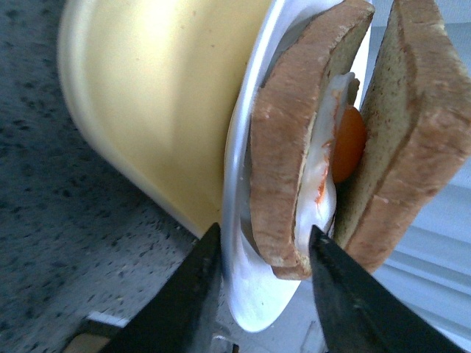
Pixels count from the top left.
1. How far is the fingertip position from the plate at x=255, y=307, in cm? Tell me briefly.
Close to 4.4 centimetres.
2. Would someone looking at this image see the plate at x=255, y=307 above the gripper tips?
No.
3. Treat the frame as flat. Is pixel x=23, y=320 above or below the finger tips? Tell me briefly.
Pixel x=23, y=320 appears below the finger tips in the frame.
